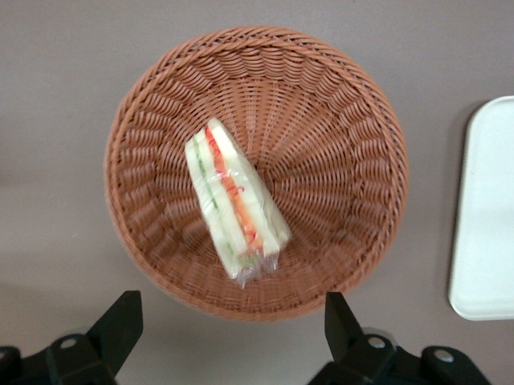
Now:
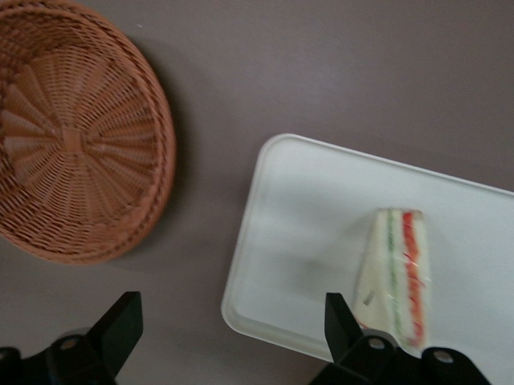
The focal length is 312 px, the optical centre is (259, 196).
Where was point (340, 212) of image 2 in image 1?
out of view
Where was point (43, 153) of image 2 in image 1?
hidden
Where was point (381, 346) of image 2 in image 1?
on the gripper
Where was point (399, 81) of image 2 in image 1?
out of view
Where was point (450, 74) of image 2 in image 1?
out of view
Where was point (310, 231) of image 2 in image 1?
out of view
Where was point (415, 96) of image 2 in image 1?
out of view
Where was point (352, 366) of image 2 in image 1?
on the gripper
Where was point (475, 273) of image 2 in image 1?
out of view
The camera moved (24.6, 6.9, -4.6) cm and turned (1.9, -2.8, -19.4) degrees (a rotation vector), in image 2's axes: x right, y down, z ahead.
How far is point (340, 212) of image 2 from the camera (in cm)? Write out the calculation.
In image 1: out of view, so can't triangulate
Depth ≈ 36.5 cm
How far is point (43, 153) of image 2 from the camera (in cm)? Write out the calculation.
In image 1: hidden, so can't triangulate
Depth ≈ 39.7 cm
